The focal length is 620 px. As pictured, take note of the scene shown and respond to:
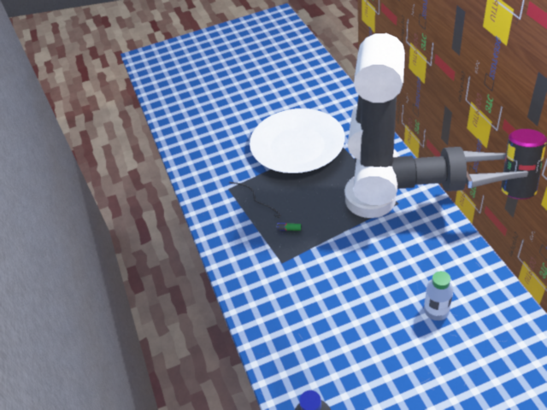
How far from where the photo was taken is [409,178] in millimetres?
1171

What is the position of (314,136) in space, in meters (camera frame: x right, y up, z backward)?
(0.099, 0.164, -1.487)

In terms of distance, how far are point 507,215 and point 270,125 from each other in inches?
25.62

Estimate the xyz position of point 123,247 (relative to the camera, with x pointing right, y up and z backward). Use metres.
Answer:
(-0.538, -0.152, -2.239)

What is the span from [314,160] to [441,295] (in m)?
0.48

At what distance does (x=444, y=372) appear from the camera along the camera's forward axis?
1.06m

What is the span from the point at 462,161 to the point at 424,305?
0.28 m

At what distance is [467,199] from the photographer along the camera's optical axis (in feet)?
5.81

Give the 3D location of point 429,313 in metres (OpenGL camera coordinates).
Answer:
(0.280, -0.196, -1.122)

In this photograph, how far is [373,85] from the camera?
1.06 meters

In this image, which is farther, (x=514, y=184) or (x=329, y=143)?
(x=329, y=143)

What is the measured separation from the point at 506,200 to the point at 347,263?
577mm

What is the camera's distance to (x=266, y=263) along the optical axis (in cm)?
125.4

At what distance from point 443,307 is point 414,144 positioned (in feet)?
3.20

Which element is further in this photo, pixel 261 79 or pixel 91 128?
pixel 91 128

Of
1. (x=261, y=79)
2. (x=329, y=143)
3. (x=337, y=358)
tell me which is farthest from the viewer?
(x=261, y=79)

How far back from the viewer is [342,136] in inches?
57.02

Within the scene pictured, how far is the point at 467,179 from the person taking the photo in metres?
1.15

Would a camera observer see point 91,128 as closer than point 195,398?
No

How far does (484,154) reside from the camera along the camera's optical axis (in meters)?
1.22

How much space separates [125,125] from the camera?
2.71 m

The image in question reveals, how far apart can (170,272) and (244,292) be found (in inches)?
38.47

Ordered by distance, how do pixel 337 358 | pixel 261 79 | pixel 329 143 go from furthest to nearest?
pixel 261 79
pixel 329 143
pixel 337 358
